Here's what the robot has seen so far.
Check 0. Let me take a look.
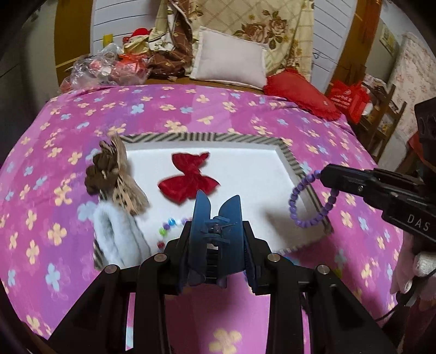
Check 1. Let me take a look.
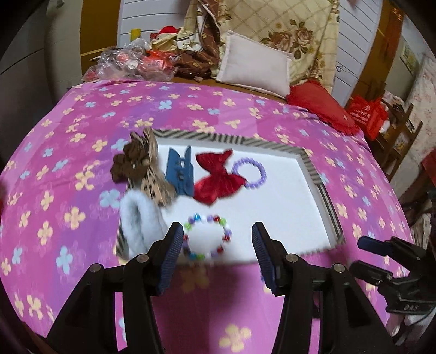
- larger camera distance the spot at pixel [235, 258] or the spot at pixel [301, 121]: the spot at pixel [301, 121]
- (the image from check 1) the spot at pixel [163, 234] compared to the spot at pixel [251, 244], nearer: the spot at pixel [163, 234]
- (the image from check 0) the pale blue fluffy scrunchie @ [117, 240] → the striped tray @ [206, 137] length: 23.2 cm
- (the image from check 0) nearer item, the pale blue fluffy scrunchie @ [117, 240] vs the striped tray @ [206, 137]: the pale blue fluffy scrunchie
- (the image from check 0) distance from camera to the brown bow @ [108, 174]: 19.3 cm
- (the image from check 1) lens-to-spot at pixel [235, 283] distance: 18.6 cm
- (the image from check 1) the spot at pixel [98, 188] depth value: 22.7 cm
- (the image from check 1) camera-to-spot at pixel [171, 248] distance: 9.0 cm
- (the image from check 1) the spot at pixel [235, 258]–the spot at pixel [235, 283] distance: 3.4 cm
